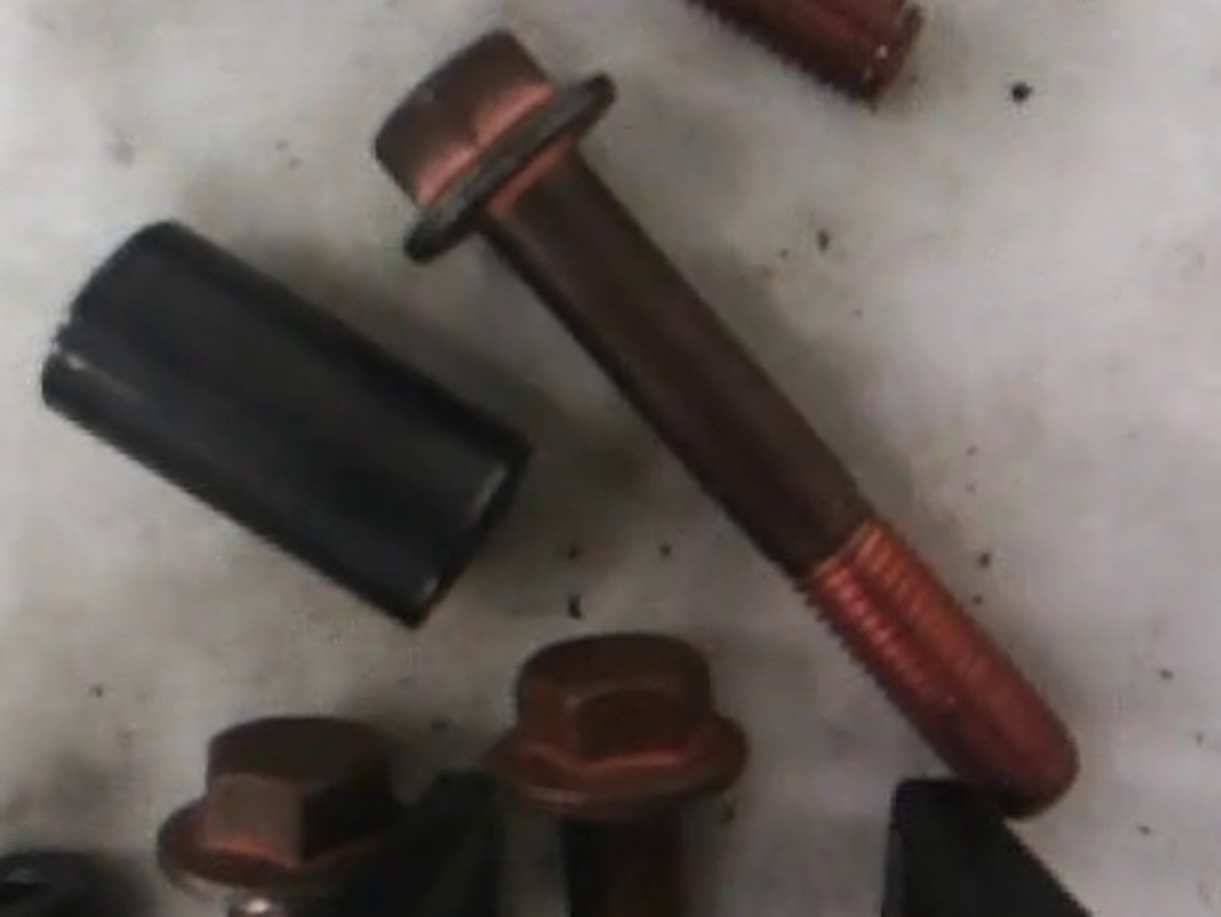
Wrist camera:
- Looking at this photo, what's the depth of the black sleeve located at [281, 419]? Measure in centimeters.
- around 11.1 cm
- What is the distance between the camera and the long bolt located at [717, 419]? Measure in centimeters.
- around 11.5 cm
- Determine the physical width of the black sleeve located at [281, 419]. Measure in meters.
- around 0.017 m
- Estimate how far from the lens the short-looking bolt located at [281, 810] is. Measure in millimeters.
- around 113 mm
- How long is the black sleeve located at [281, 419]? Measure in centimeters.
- around 3.5 cm
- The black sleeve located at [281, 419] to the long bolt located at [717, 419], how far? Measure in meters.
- around 0.033 m
